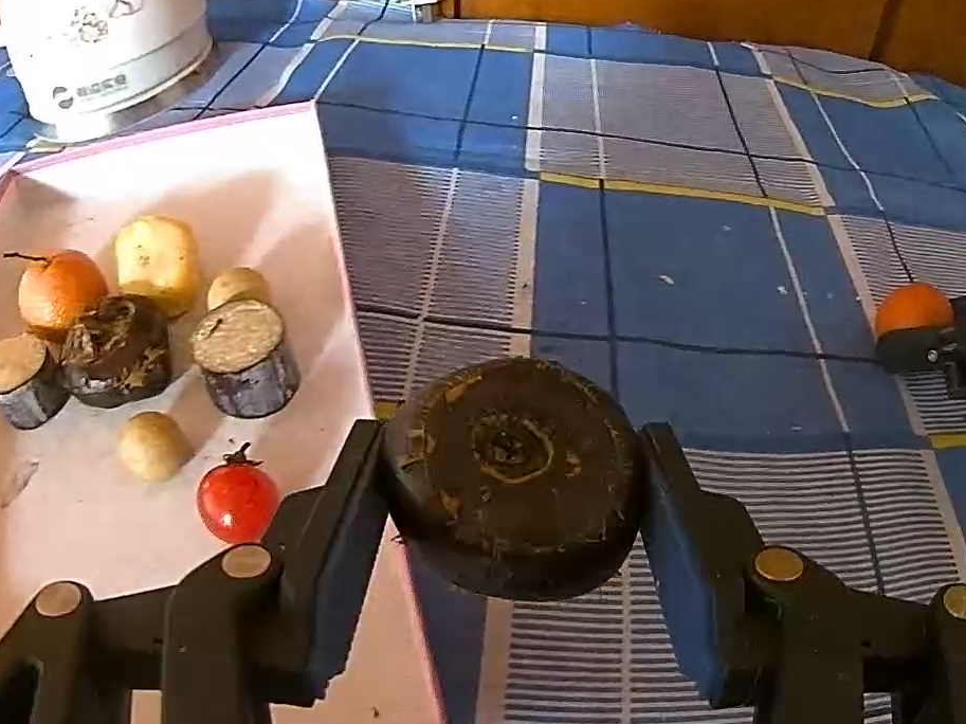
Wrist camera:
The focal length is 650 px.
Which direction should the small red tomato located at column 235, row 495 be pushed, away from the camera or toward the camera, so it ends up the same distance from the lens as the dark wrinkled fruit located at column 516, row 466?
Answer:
toward the camera
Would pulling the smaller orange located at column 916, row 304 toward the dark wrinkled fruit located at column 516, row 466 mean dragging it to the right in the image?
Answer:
no
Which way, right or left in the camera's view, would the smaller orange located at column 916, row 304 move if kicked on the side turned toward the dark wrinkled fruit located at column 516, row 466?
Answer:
right
